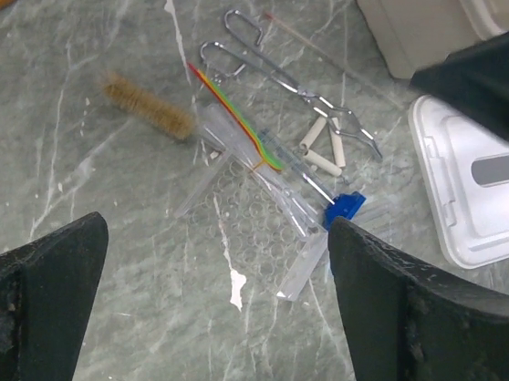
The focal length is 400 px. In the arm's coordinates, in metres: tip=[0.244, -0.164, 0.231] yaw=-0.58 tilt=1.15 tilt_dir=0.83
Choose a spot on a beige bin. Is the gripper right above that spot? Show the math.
Beige bin: pixel (439, 0)
Spot straight below the gripper: (140, 249)
Error right in the picture ≈ 0.250 m
Error up in the picture ≈ 0.237 m
Picture right, in the arm's axes = (cos(yaw), sin(yaw)) = (cos(-0.58), sin(-0.58)) = (0.836, -0.548)
Picture up, in the arm's axes = (-sin(yaw), cos(yaw)) = (0.548, 0.836)
Move = error right × picture right + error up × picture up = 0.250 × (0.836, -0.548) + 0.237 × (0.548, 0.836) = (0.339, 0.061) m
Goal = tip + move = (0.244, -0.164) + (0.339, 0.061) = (0.583, -0.103) m
Distance to move = √(0.339² + 0.061²) = 0.344 m
Lined up (within 0.02 m)? 0.344 ≥ 0.02, so no
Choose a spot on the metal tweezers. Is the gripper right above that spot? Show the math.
Metal tweezers: pixel (353, 129)
Spot straight below the gripper: (140, 249)
Error right in the picture ≈ 0.229 m
Error up in the picture ≈ 0.142 m
Picture right, in the arm's axes = (cos(yaw), sin(yaw)) = (cos(-0.58), sin(-0.58)) = (0.836, -0.548)
Picture up, in the arm's axes = (-sin(yaw), cos(yaw)) = (0.548, 0.836)
Move = error right × picture right + error up × picture up = 0.229 × (0.836, -0.548) + 0.142 × (0.548, 0.836) = (0.269, -0.007) m
Goal = tip + move = (0.244, -0.164) + (0.269, -0.007) = (0.513, -0.171) m
Distance to move = √(0.269² + (-0.007)²) = 0.269 m
Lined up (within 0.02 m)? 0.269 ≥ 0.02, so no
